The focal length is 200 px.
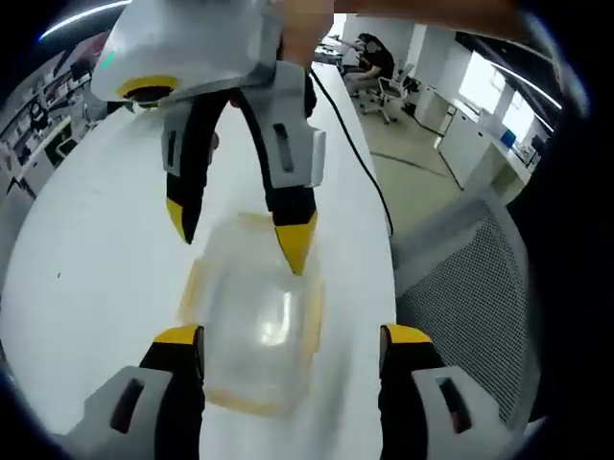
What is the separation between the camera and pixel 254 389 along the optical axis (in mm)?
166

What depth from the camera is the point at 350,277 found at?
0.255 m

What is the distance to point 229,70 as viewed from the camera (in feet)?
0.195

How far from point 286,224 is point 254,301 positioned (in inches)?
5.96

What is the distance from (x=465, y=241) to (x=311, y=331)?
22.0 centimetres

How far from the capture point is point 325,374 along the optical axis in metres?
0.184

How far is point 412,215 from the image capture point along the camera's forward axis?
1.578 m

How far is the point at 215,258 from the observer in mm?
248

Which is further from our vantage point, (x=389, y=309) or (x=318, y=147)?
(x=389, y=309)

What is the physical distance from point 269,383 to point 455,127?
10.969ft

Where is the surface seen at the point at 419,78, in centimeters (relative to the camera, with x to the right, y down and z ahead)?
(242.5, -312.8, 267.1)

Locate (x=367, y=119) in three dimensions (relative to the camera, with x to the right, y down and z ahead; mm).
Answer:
(989, -1651, 2527)

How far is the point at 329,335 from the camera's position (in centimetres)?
21.0

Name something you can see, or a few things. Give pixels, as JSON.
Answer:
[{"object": "person", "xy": [369, 57]}, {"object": "grey mesh chair", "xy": [480, 259]}, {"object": "black cable", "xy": [352, 145]}, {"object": "white table", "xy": [77, 268]}, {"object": "clear plastic container", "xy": [254, 331]}]

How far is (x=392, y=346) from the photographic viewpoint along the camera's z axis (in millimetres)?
79

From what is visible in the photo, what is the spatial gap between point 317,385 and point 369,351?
0.074m

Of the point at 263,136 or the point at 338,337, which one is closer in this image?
the point at 263,136

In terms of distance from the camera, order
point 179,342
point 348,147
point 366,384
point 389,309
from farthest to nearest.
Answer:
point 348,147 > point 389,309 > point 366,384 > point 179,342
